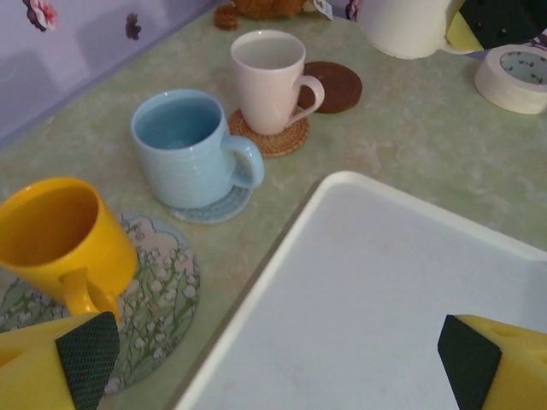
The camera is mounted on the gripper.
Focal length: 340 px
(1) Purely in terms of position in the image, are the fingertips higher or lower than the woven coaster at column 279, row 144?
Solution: Lower
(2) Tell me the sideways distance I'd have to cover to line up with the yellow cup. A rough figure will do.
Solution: Left 20 cm
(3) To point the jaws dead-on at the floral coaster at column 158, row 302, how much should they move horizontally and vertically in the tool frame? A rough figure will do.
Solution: Left 11 cm; down 16 cm
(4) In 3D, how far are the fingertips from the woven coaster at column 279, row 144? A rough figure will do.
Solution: 35 cm
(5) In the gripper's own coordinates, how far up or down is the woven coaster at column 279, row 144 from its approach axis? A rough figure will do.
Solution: Down 7 cm
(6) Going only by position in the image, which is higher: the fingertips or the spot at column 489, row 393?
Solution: The fingertips
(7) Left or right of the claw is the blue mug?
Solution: Left
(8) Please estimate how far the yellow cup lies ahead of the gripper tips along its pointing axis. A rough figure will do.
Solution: 19 cm
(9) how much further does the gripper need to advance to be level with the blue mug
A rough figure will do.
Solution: 22 cm
